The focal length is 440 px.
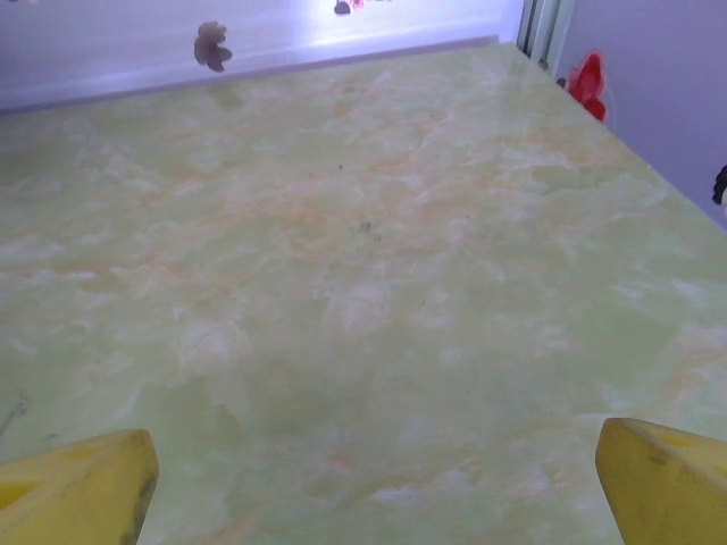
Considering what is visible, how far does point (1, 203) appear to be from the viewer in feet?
0.949

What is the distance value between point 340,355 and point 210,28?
33.3 cm

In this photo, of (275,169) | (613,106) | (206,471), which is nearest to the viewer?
(206,471)

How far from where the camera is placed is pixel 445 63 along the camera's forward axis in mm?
398

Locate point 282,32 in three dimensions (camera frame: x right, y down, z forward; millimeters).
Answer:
(-77, -218, 398)

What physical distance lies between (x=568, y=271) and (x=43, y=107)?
0.443m

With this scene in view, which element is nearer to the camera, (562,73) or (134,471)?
(134,471)

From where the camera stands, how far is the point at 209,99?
373mm

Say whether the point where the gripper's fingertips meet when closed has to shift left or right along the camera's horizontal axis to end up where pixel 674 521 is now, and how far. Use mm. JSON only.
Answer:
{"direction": "right", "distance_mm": 49}

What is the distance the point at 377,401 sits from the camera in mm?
185

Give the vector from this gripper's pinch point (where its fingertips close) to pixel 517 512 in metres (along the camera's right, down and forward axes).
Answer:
(0.051, 0.048, 0.062)

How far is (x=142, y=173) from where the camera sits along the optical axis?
1.000ft

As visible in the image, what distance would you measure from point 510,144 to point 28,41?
15.27 inches

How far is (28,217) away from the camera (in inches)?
10.94

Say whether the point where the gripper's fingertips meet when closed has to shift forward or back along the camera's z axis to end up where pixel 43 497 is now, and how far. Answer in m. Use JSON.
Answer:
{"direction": "back", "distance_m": 0.028}

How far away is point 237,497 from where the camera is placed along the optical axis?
162 millimetres

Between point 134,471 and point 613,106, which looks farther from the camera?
point 613,106

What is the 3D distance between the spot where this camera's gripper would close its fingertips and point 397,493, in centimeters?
8.1

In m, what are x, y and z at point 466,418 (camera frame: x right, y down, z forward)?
(0.040, 0.059, 0.178)

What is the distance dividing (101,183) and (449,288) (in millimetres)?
245

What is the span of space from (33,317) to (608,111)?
0.457 m

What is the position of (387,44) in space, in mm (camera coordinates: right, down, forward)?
(21, -222, 428)

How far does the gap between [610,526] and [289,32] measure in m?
0.424

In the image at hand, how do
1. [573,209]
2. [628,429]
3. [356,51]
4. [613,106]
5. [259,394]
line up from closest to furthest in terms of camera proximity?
[628,429], [259,394], [573,209], [613,106], [356,51]

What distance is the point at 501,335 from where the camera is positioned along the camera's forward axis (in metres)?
0.203

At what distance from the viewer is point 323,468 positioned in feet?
0.551

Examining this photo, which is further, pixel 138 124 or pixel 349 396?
pixel 138 124
